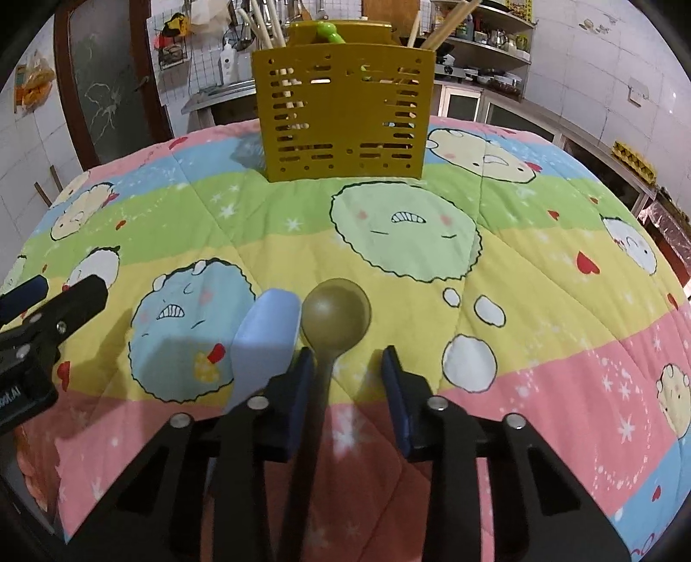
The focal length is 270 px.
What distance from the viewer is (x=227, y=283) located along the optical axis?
155mm

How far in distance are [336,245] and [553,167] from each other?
1.192 feet

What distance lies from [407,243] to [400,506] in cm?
15.4

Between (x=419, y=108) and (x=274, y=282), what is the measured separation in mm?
191

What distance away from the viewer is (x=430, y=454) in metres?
0.06

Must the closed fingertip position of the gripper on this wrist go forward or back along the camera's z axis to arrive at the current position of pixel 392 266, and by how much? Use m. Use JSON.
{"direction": "forward", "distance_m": 0.033}

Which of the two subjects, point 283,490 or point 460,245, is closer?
point 283,490

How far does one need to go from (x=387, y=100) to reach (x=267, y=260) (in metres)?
0.17

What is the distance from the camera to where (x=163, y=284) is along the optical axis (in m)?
0.15

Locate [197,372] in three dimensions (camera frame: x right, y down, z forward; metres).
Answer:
(-0.077, 0.046, 0.117)

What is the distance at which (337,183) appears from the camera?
223mm

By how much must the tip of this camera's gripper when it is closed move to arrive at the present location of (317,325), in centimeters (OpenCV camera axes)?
(-1.6, -1.6, 0.0)

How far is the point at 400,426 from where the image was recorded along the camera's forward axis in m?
0.07

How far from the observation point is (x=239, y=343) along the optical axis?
12.6 centimetres

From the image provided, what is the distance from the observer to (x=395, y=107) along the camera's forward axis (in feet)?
0.63

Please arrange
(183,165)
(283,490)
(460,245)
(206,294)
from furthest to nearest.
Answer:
(183,165) → (460,245) → (206,294) → (283,490)

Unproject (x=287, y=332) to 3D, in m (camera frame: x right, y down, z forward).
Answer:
(-0.029, 0.024, 0.127)

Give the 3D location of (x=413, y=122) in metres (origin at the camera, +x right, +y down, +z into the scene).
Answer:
(0.060, -0.145, 0.202)

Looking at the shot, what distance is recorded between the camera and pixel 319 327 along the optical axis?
129 mm

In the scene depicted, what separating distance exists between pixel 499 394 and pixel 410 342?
0.181 ft

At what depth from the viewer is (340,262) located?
16.4cm

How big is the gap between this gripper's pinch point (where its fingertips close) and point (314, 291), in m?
0.04

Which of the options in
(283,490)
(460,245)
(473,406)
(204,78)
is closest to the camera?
(283,490)

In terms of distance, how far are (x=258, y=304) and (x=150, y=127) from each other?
1644mm

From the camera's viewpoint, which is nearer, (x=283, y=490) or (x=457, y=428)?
(x=457, y=428)

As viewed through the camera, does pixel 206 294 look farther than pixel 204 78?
No

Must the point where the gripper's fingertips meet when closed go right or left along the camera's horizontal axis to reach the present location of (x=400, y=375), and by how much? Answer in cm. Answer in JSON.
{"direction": "right", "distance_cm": 1.9}
